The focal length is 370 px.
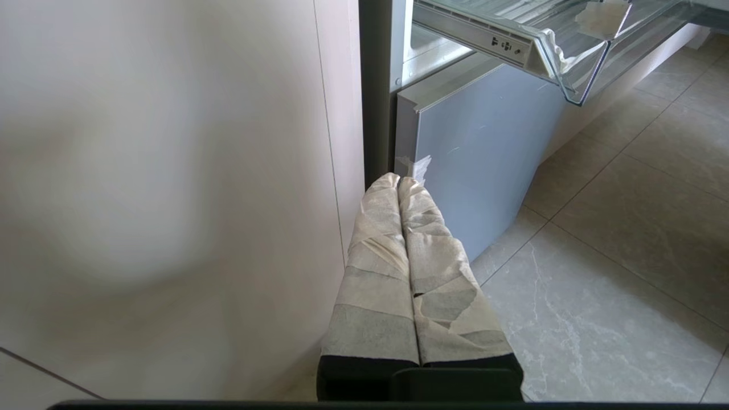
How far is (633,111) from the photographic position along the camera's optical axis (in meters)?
1.77

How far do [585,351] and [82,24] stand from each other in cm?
129.1

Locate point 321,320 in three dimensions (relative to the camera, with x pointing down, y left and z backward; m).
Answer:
(0.275, 0.098, -0.904)

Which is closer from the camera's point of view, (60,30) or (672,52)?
(60,30)

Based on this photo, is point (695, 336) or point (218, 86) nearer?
point (218, 86)

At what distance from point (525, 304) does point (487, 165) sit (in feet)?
1.87

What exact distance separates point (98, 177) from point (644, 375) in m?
1.34

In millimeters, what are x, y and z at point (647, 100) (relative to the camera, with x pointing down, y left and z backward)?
(-516, -1400, -1823)

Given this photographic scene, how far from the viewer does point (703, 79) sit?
6.349 ft

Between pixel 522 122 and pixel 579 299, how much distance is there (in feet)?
2.22

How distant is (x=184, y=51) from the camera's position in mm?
355

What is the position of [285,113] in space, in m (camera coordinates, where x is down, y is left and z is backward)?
(-0.119, 0.098, -0.480)

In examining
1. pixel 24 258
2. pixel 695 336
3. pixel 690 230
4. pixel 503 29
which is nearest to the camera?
pixel 24 258

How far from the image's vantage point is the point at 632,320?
1131 mm

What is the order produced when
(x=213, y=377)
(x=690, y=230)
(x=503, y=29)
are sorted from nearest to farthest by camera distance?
(x=503, y=29) < (x=213, y=377) < (x=690, y=230)

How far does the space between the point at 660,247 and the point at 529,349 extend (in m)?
0.66

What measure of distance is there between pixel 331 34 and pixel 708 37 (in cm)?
278.4

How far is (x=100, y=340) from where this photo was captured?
0.48 meters

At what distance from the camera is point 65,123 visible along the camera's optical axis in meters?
0.32

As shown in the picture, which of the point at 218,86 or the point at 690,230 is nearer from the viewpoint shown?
the point at 218,86

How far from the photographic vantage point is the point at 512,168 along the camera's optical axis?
96.2 cm

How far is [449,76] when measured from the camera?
599 mm

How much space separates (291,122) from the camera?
495mm
